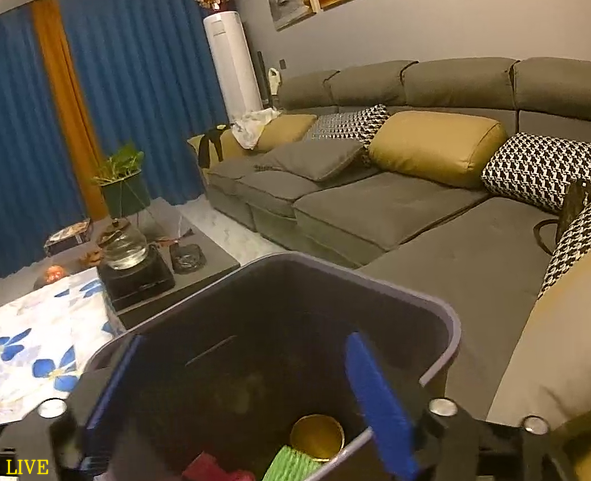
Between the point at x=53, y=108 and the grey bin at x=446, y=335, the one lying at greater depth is the point at x=53, y=108.
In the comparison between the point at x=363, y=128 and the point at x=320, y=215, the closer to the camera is the point at x=320, y=215.
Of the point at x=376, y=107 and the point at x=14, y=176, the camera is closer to the point at x=376, y=107.
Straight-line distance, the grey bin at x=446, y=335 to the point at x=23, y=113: 3.36 metres.
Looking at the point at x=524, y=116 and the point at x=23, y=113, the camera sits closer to the point at x=524, y=116.
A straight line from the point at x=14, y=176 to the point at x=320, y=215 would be 2.73 metres long.
